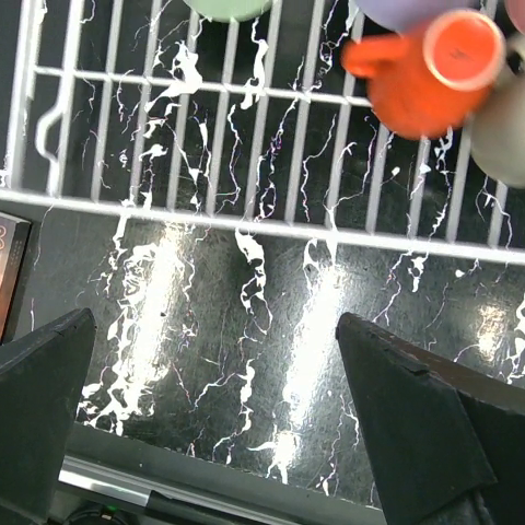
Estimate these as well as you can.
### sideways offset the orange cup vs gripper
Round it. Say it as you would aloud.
Right by four inches

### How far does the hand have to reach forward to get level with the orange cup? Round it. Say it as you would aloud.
Five inches

